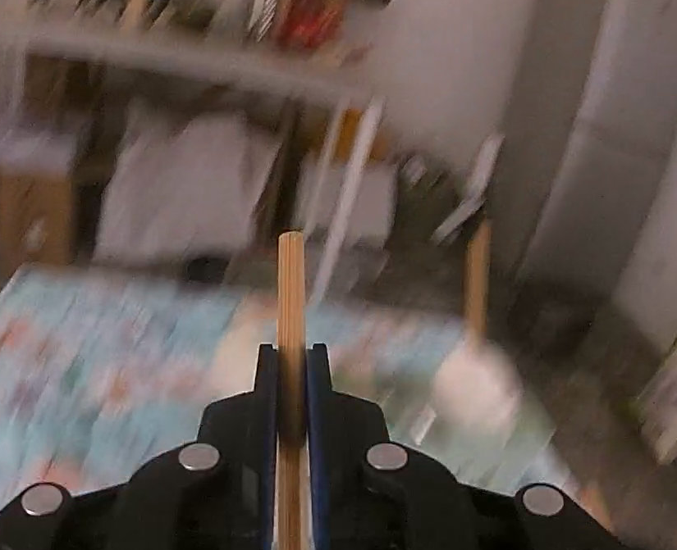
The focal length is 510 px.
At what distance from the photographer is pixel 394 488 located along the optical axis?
0.259ft

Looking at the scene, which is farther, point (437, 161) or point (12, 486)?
point (437, 161)

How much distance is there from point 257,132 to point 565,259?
1.430 meters

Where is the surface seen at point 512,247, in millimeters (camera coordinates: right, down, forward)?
(779, -115, 2159)

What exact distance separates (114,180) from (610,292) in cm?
222.8

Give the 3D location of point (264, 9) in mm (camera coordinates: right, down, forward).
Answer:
(-200, -757, 1287)

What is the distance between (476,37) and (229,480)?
97.75 inches

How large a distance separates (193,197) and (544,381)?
4.248 feet

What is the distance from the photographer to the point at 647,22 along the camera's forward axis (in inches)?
63.23

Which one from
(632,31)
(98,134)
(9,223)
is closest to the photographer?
(9,223)

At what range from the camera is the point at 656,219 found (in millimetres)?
2063

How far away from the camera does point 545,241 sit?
2.035 meters

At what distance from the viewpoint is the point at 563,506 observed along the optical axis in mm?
71

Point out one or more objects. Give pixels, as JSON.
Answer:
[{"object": "thin wooden stick", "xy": [292, 290]}]

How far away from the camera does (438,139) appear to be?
235.1 cm

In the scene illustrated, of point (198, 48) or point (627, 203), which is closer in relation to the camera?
point (198, 48)

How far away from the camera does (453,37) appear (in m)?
2.149

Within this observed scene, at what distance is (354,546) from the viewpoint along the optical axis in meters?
0.074
